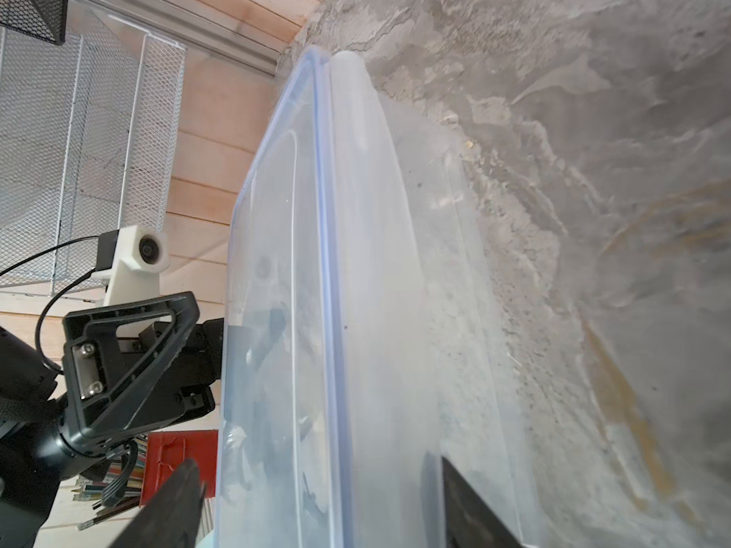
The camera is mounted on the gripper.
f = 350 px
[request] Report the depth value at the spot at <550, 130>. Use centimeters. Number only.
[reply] 15.2
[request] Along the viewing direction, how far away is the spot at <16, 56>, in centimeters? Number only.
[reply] 34.9
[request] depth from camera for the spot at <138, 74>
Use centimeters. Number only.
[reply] 41.1
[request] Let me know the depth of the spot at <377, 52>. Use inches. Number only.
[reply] 10.8
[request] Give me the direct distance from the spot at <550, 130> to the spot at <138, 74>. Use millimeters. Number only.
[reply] 487
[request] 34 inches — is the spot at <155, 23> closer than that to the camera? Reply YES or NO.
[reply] YES
